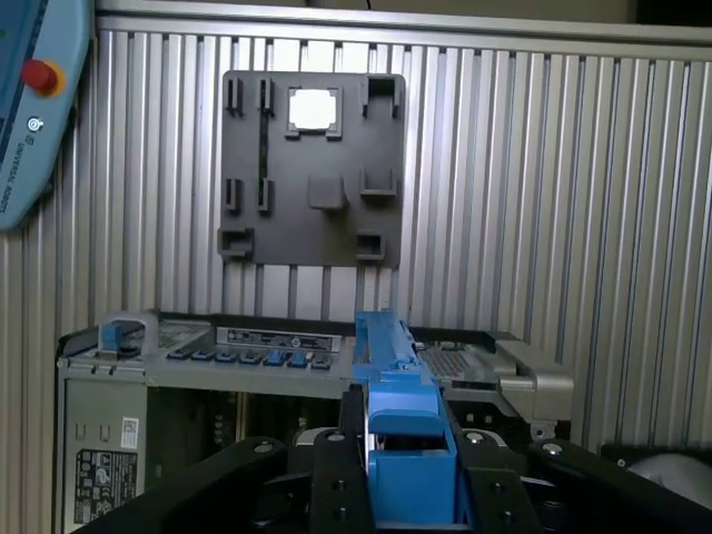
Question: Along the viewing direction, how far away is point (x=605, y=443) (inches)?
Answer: 20.9

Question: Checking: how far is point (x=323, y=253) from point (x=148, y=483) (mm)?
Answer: 279

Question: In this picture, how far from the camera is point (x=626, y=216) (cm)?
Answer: 51.5

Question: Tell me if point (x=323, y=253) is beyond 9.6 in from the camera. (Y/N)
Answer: Y

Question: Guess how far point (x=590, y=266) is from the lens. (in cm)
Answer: 51.7

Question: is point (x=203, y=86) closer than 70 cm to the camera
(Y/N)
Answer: Y

